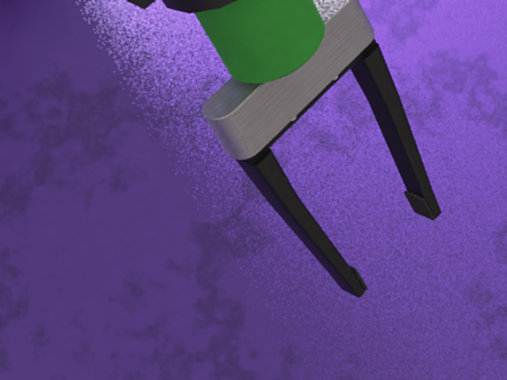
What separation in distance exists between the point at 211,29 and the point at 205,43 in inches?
21.05

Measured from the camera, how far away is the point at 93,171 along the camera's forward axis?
1496 mm

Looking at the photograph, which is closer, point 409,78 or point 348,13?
point 348,13

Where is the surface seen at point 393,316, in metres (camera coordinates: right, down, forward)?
(0.108, 0.097, 1.468)

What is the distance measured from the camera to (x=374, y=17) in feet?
5.02

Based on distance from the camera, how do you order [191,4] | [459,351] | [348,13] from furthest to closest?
[459,351]
[348,13]
[191,4]

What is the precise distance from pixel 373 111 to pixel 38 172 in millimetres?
472

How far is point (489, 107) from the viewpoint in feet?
4.96

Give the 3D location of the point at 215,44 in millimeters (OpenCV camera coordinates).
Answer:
(-20, -76, 1001)

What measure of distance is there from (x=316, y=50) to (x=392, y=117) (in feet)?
0.30

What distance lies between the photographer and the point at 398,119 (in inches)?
42.50

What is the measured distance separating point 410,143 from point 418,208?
51mm

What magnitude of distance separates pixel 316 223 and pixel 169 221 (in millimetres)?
433

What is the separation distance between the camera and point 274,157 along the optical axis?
1.03 m

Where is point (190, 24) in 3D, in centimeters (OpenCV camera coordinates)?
(-5.1, -13.3, 152.7)

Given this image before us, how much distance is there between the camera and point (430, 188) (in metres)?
1.11

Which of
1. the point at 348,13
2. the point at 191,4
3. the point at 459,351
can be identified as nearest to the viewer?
the point at 191,4

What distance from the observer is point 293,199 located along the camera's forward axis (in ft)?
3.44

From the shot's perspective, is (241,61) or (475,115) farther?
(475,115)

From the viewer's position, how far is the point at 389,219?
4.878 ft

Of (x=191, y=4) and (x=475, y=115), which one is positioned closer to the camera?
(x=191, y=4)

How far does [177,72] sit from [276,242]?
160mm

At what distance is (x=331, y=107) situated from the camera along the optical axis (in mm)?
1510
